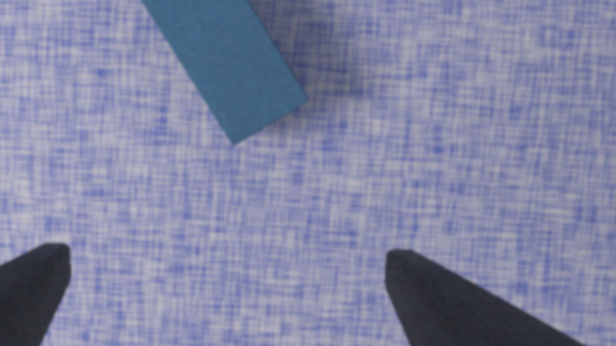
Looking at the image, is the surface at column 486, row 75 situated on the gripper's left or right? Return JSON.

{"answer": "right"}

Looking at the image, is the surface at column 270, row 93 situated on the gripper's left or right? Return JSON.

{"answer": "right"}

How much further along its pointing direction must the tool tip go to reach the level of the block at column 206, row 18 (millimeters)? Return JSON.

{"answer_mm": 91}

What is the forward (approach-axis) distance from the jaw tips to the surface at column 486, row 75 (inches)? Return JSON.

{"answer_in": 4.5}

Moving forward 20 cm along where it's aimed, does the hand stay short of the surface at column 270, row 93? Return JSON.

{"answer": false}

